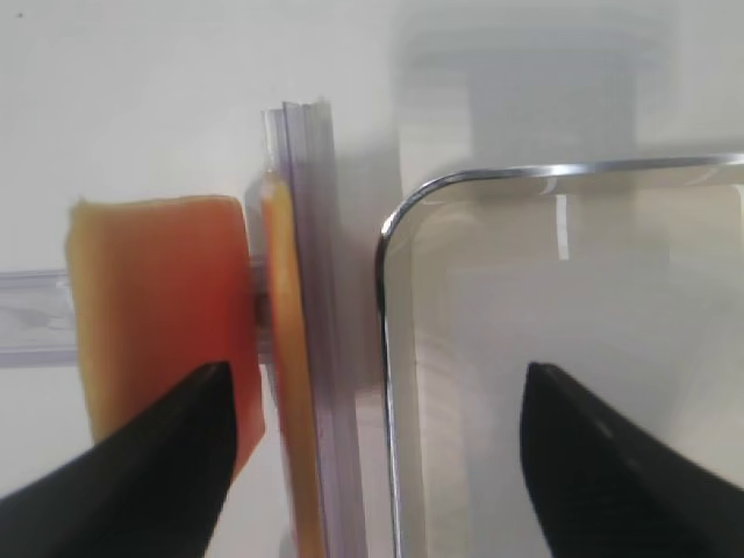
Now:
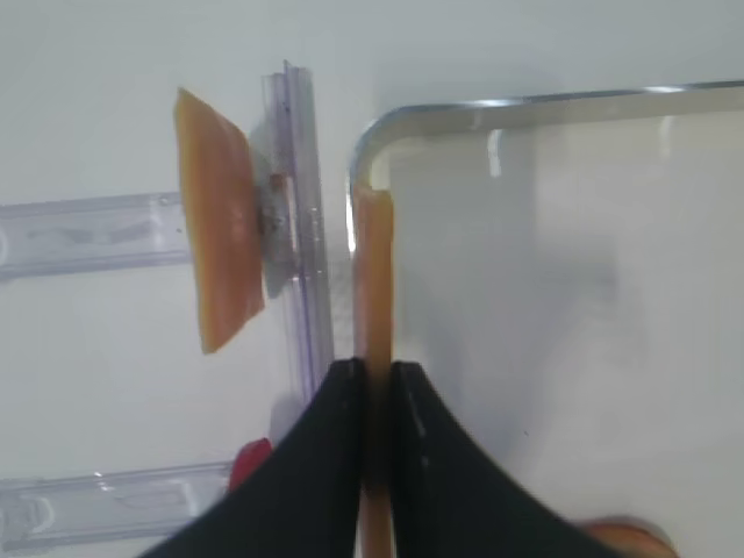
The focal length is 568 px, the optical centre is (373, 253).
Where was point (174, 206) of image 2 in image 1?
hidden
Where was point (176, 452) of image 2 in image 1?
out of view
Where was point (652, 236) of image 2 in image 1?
out of view
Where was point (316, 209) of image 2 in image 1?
[337, 296]
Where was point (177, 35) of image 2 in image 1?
[148, 54]
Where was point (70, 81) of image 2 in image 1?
[11, 117]
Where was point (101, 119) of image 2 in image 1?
[52, 167]
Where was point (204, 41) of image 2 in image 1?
[185, 63]
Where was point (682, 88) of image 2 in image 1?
out of view
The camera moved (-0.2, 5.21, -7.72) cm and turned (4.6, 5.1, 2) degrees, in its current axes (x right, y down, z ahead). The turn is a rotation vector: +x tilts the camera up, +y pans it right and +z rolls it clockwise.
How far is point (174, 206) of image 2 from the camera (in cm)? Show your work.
Match in image 1: hidden, so can't triangulate
Depth ≈ 26.9 cm
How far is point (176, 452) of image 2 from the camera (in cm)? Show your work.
Match in image 1: out of view, so can't triangulate
Depth ≈ 28.4 cm
